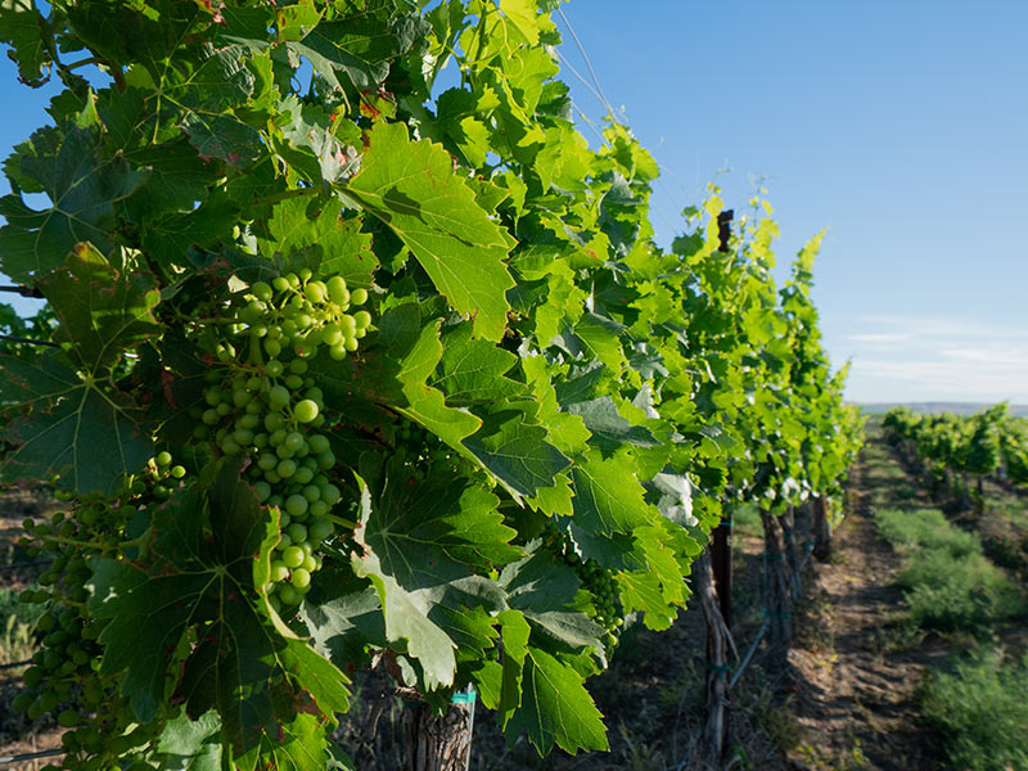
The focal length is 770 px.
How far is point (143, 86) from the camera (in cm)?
43.4
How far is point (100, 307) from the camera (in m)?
0.415
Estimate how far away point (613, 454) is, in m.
0.573
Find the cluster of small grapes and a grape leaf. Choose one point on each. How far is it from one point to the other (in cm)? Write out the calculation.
Cluster of small grapes: pixel (285, 411), depth ≈ 43.0 cm
Grape leaf: pixel (216, 607), depth ≈ 42.6 cm
Difference in the image plane ≈ 11.4 cm
Depth difference = 43.0 − 42.6 = 0.4 cm
Total distance = √(difference in the image plane² + depth difference²) = √(11.4² + 0.4²) = 11.4 cm
